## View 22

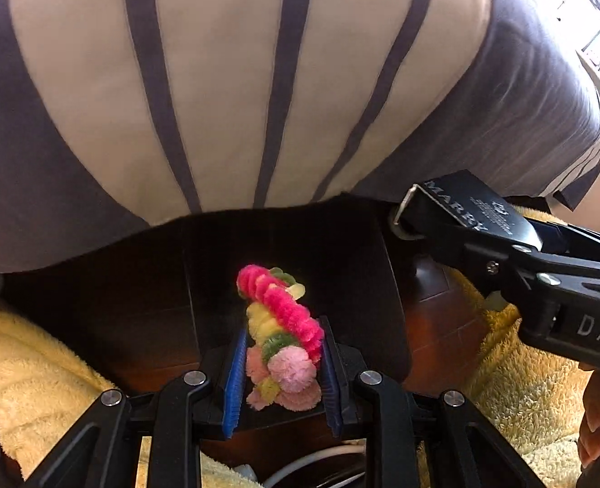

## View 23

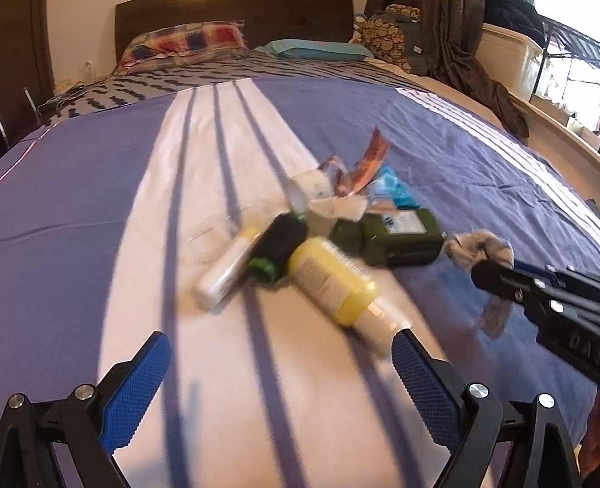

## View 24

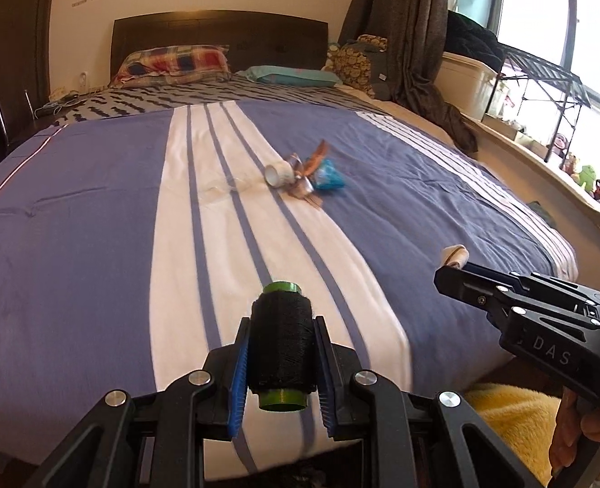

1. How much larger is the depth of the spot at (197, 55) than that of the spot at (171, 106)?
37.8cm
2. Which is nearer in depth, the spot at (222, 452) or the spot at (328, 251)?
the spot at (222, 452)
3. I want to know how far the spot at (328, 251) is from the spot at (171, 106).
85.5cm
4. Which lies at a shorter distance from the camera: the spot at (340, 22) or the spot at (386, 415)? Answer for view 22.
the spot at (386, 415)
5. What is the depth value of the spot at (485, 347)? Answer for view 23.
14.5cm
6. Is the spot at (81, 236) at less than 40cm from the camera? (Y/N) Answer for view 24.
Y
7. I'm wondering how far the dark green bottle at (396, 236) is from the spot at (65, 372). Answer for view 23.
24.0cm
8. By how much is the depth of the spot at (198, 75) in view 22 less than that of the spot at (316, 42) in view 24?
153.9cm
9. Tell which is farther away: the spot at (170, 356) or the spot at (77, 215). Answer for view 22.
the spot at (170, 356)
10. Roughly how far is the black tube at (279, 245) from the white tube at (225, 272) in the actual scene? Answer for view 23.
3.8cm
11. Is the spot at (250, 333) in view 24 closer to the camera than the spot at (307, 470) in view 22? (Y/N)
Y
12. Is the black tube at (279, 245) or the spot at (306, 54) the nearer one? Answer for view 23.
the black tube at (279, 245)
